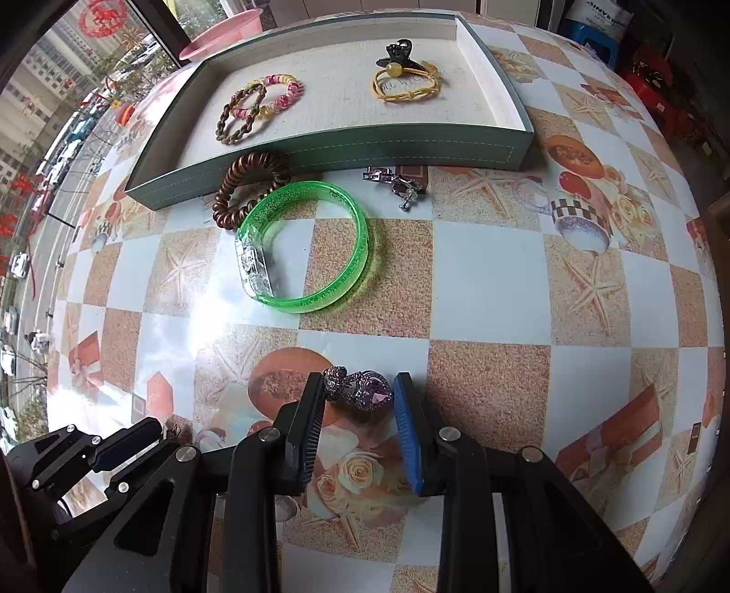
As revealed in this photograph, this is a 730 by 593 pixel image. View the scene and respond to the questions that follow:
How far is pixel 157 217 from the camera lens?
18.4 cm

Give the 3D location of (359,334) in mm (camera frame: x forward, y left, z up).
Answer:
(137, -1, -11)

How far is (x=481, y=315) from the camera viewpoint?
0.423 ft

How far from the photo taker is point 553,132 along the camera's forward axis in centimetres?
14.2

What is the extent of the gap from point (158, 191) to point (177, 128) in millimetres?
101

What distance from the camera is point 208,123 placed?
0.196 metres

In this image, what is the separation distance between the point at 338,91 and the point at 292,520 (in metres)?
0.295

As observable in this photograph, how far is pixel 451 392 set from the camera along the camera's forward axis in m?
0.124

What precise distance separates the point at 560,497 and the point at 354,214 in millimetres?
144

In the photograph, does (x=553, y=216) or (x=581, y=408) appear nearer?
(x=581, y=408)

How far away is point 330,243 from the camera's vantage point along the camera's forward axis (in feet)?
0.491

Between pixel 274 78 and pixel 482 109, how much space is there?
0.598 feet

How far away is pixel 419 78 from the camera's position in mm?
163

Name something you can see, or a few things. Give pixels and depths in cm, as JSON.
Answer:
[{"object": "purple heart brooch", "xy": [361, 390], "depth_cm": 11.9}, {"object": "round table", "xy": [493, 283], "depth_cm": 13.1}]

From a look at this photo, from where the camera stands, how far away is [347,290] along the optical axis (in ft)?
0.456

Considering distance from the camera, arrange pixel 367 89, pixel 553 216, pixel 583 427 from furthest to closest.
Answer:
pixel 367 89, pixel 553 216, pixel 583 427

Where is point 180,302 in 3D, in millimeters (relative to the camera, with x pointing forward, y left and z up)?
(160, 117, 6)
